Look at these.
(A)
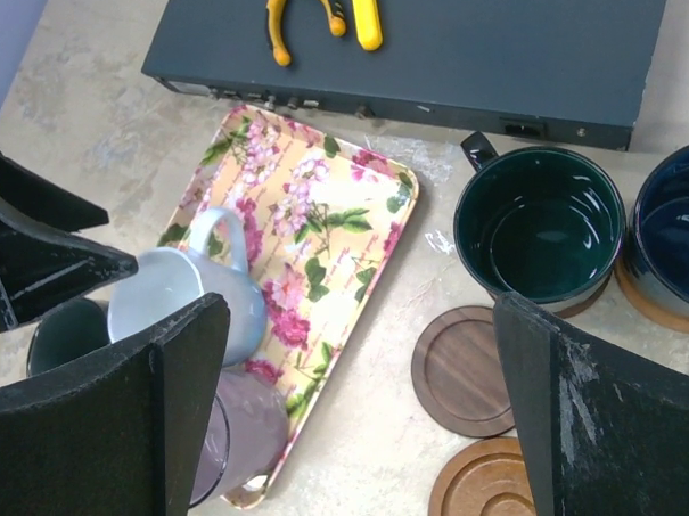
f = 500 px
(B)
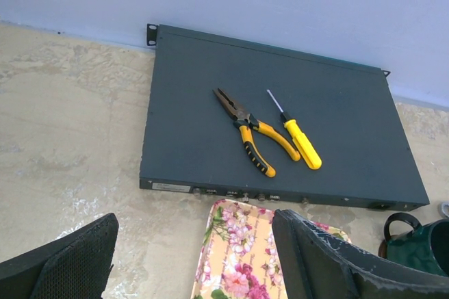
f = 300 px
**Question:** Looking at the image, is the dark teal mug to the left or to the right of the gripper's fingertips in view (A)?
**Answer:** left

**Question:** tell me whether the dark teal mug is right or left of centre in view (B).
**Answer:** right

